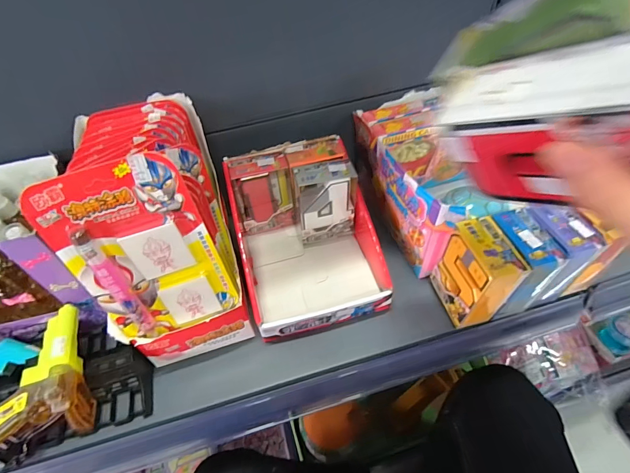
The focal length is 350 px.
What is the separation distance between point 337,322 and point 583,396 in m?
0.666

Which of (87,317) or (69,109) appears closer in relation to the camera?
(87,317)

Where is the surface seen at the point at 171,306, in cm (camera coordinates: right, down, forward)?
(-14.1, 6.9, 33.8)

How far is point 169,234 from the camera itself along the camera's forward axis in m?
0.295

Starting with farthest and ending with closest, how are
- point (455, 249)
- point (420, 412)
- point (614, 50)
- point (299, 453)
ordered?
point (420, 412) → point (299, 453) → point (455, 249) → point (614, 50)

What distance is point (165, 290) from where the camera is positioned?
0.328 m

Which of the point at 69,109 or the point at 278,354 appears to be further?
the point at 69,109

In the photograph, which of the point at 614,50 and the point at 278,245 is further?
the point at 278,245

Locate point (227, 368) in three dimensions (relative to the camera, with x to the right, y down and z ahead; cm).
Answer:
(-11.1, 16.7, 43.2)

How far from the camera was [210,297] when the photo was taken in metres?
0.348

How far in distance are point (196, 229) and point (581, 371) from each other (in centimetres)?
85.0

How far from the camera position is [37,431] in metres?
0.333

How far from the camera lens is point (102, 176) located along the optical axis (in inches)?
10.18

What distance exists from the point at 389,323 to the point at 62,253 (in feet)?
1.231

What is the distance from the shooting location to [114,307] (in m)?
0.314

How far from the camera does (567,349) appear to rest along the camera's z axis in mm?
741

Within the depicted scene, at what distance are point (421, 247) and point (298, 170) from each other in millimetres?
175

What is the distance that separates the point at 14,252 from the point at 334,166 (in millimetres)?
339

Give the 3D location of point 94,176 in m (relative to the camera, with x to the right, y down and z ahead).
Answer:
(-0.161, -0.044, 0.256)

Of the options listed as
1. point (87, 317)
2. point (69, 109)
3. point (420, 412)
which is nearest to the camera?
point (87, 317)

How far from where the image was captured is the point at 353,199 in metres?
0.453

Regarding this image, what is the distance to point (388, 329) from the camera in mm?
471

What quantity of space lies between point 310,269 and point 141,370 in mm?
229
